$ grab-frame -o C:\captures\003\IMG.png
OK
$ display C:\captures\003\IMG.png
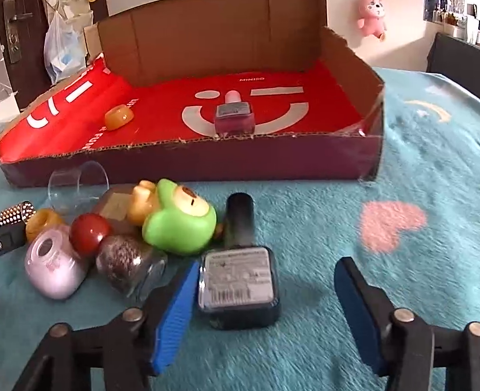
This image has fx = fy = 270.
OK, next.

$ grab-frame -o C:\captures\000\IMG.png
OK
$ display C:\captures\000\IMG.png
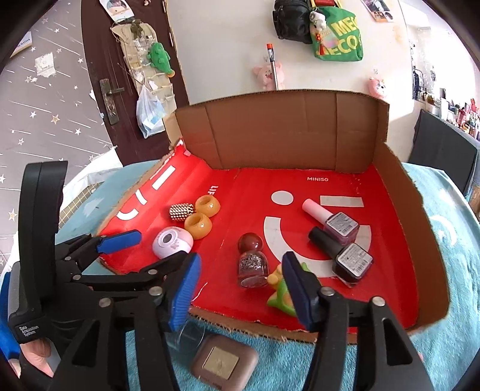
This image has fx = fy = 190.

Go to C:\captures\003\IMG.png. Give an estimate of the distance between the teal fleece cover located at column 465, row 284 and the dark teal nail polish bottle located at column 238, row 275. The actual distance between the teal fleece cover located at column 465, row 284 and the dark teal nail polish bottle located at column 238, row 275 is close to 12.1 centimetres.
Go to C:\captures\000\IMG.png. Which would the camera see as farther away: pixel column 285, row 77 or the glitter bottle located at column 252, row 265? Comparing the glitter bottle located at column 252, row 265 and pixel column 285, row 77, the more distant object is pixel column 285, row 77.
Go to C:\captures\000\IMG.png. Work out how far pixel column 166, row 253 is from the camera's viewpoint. As far as I can tell, pixel column 166, row 253 is 19.4 centimetres from the camera.
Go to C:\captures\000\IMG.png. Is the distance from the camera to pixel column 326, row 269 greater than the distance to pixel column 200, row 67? no
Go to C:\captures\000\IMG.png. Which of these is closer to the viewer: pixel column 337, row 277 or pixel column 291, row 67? From the camera's viewpoint, the closer of pixel column 337, row 277 and pixel column 291, row 67 is pixel column 337, row 277.
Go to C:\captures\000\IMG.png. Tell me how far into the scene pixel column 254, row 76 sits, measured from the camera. From the lens, pixel column 254, row 76 is about 102.5 centimetres away.
